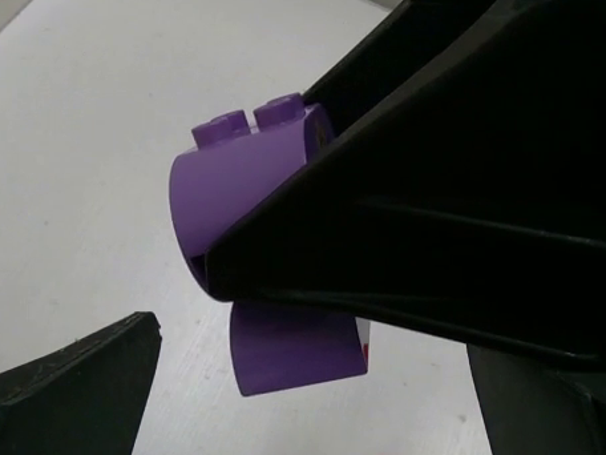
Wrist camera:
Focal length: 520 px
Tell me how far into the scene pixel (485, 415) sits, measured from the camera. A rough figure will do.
approx. 13 centimeters
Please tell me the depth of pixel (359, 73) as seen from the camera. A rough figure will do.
approx. 16 centimeters
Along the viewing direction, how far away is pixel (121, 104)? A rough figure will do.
approx. 55 centimeters
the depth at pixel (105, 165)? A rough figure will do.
approx. 51 centimeters
